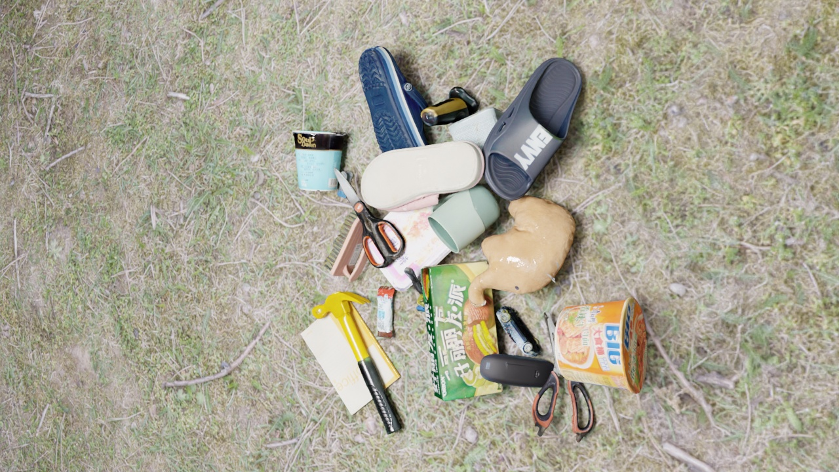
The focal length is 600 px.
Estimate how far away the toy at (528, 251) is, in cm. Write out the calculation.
Edges: (545, 199), (477, 306)
Physical size ≈ 21.7 cm
Size in the image = √((545 - 477)² + (306 - 199)²) = 127 px
Distance from the camera = focal length × physical size / size in the image = 600 × 21.7 / 127 = 102.5 cm
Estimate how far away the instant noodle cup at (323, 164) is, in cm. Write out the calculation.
Edges: (319, 131), (319, 191)
Physical size ≈ 12.2 cm
Size in the image = 191 - 131 = 60 px
Distance from the camera = focal length × physical size / size in the image = 600 × 12.2 / 60 = 122.0 cm
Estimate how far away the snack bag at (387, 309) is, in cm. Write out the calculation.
Edges: (386, 286), (384, 337)
Physical size ≈ 10.2 cm
Size in the image = √((386 - 384)² + (337 - 286)²) = 51 px
Distance from the camera = focal length × physical size / size in the image = 600 × 10.2 / 51 = 120.0 cm
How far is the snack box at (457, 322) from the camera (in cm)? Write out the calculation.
Edges: (453, 263), (468, 398)
Physical size ≈ 24.3 cm
Size in the image = √((468 - 453)² + (398 - 263)²) = 136 px
Distance from the camera = focal length × physical size / size in the image = 600 × 24.3 / 136 = 107.2 cm
